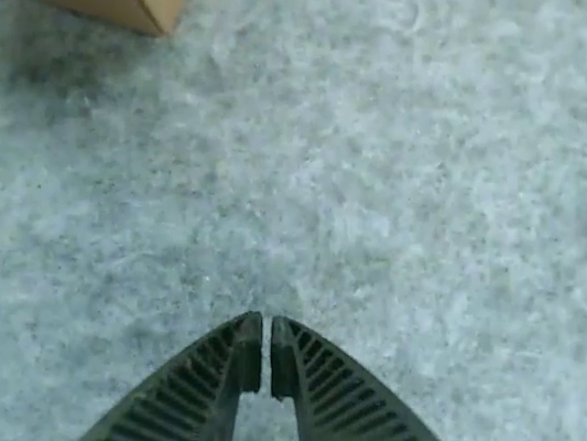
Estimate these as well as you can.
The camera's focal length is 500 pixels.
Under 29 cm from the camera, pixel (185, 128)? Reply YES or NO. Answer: YES
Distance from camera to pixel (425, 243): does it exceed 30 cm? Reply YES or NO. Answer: NO
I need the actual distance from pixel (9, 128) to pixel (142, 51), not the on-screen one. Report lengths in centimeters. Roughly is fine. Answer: 5 cm
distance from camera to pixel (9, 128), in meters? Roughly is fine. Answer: 0.15 m
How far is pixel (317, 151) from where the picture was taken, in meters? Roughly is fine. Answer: 0.14 m
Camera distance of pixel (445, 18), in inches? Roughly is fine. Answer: 6 in
